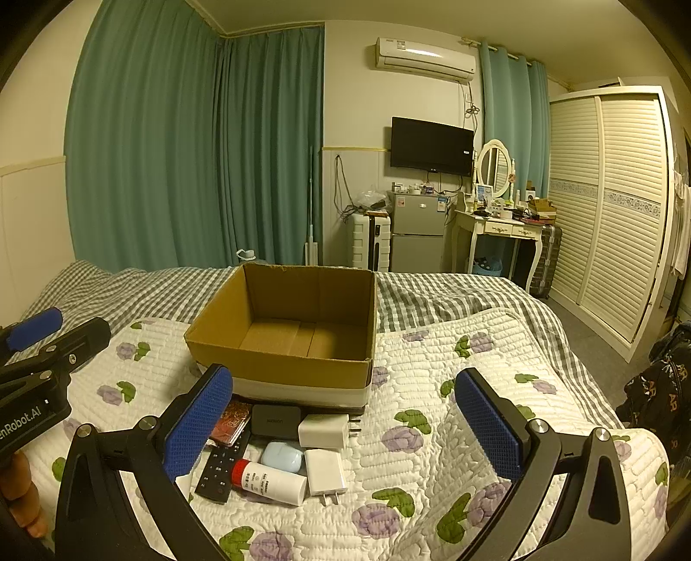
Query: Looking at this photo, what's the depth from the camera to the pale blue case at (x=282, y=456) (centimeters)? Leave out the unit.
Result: 24.8
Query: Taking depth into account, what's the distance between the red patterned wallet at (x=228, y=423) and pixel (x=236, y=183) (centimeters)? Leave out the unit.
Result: 224.5
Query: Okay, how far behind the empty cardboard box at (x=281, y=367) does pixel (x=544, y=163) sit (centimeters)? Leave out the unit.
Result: 159.5
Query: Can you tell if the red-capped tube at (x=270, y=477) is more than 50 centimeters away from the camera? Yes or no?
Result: No
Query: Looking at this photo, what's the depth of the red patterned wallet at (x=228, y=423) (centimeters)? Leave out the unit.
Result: 26.9
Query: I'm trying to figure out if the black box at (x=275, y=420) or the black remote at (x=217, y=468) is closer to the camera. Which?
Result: black remote
